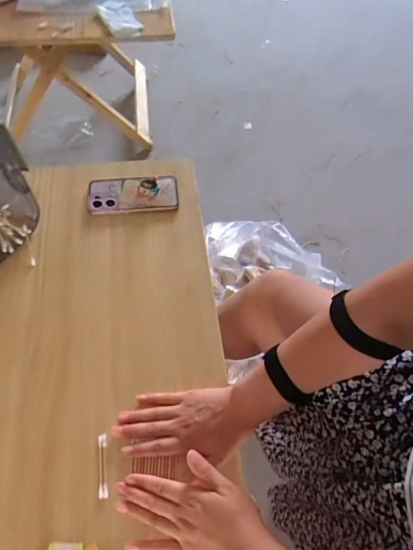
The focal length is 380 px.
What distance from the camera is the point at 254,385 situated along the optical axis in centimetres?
46.5

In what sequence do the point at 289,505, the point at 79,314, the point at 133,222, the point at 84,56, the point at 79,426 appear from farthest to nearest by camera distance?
the point at 84,56 → the point at 289,505 → the point at 133,222 → the point at 79,314 → the point at 79,426

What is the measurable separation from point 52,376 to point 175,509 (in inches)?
10.33

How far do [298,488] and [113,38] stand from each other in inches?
45.43

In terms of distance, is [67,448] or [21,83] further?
[21,83]

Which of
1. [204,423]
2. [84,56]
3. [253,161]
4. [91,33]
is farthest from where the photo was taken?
[253,161]

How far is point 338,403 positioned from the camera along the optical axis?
538mm

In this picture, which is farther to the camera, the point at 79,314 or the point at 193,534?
the point at 79,314

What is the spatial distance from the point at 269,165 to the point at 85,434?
1.805 m

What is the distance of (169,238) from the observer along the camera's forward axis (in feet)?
2.292

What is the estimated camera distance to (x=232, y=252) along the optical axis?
1.225 metres

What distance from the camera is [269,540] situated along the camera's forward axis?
39.2cm

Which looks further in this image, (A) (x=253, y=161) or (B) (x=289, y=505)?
(A) (x=253, y=161)

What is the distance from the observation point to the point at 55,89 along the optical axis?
58.89 inches

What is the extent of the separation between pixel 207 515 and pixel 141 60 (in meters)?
1.895

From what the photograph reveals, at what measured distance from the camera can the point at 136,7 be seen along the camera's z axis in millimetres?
1127

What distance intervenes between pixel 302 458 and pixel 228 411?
331 millimetres

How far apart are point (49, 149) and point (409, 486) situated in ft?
5.663

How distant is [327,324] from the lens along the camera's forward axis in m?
0.406

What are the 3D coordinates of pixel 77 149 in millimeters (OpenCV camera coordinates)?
(-508, -495, 1508)

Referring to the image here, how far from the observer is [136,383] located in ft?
1.908

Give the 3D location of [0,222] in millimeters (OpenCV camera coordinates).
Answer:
(-345, -89, 642)

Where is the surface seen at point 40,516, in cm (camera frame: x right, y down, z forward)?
(-20.8, 30.3, 48.1)
